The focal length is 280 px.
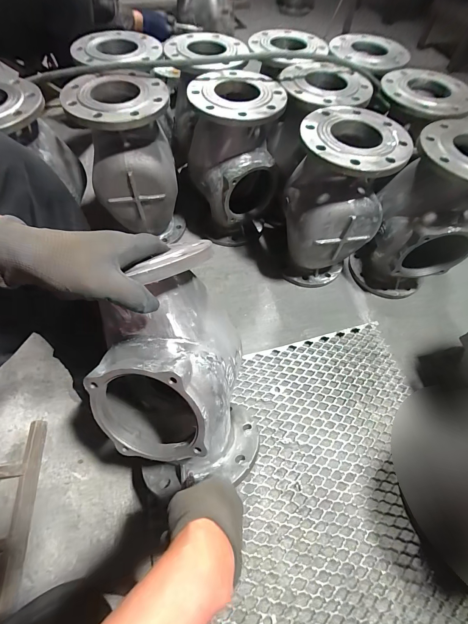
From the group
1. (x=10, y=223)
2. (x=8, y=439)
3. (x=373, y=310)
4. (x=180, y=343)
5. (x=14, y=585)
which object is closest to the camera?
(x=10, y=223)

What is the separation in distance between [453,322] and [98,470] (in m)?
0.937

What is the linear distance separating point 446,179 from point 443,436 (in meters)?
0.516

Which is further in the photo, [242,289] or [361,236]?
[242,289]

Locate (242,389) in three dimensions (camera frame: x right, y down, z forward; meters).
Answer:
(0.019, 0.180, 0.657)

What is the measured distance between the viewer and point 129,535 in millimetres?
516

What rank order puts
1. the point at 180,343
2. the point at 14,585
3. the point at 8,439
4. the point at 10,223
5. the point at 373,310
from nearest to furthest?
the point at 10,223 < the point at 180,343 < the point at 14,585 < the point at 8,439 < the point at 373,310

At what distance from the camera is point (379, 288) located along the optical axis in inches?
31.37

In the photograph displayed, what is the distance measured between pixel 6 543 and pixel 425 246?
998 millimetres

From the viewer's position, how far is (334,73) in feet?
2.145

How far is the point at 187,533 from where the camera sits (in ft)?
0.854

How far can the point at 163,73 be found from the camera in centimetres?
86.5

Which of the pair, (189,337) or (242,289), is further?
(242,289)

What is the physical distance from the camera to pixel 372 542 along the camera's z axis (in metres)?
0.530

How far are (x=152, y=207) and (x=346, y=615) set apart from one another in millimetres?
905

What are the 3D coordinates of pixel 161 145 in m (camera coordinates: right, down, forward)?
(-0.176, -0.406, 0.684)

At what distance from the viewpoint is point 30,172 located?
0.311 m

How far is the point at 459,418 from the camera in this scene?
572mm

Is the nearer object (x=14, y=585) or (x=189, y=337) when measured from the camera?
(x=189, y=337)

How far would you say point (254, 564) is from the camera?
1.661 feet

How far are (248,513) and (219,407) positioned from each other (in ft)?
1.017

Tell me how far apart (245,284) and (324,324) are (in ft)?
0.800

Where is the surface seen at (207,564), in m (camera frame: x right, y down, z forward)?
(-0.023, 0.219, 0.244)
